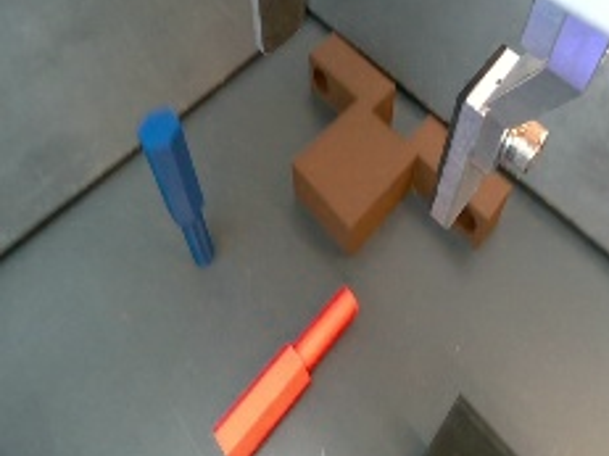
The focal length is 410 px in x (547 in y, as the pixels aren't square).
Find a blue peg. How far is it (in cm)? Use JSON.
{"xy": [159, 133], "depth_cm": 21.4}
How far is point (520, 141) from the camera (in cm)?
11.3
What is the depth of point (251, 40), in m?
0.386
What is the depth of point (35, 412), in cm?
24.6
